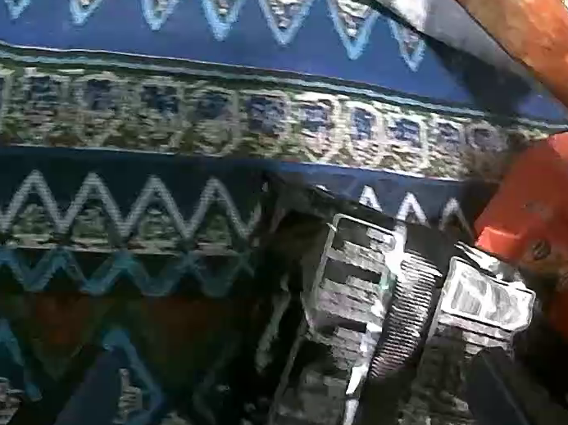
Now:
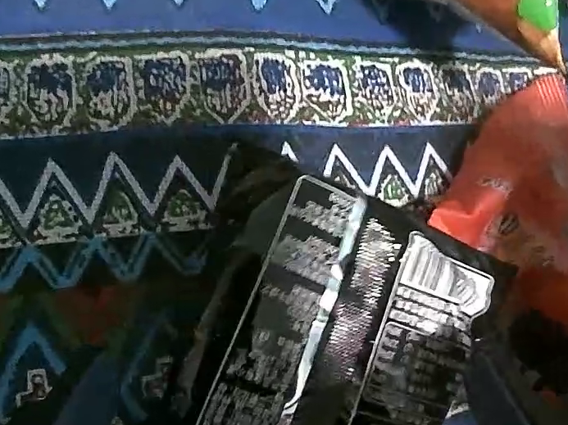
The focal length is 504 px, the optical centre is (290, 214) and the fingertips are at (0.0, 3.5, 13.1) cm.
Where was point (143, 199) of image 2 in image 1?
[238, 223]
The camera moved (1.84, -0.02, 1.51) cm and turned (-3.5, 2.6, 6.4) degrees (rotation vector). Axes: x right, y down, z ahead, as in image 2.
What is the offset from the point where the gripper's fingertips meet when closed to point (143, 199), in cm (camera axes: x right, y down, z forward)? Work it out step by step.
In image 1: (238, 223)
Lens distortion: small
With the camera's turn undone = (238, 223) rotated by (3.5, -2.6, -6.4) degrees = (214, 199)
Shift in x = 214 - 143 = 71 px
Pixels from centre = 214 - 290 = -76 px
Depth = (focal length * move right - pixels from centre * move ahead) / shift = (504 * 1.84 - (-76) * 1.51) / 71 = (927.36 - (-114.76)) / 71 = 1042.12 / 71 = 14.7 cm
Right of the camera = (x - centre x) * depth / focal length = (143 - 290) * 14.7 / 504 = -4.3 cm
Down from the camera = (y - centre y) * depth / focal length = (199 - 214) * 14.7 / 504 = -0.4 cm
Offset = (right, down, depth) - fingertips = (-4.3, -0.4, 14.7) - (0.0, 3.5, 13.1) = (-4.3, -3.9, 1.6) cm
Would closing now pinch that exact spot? no
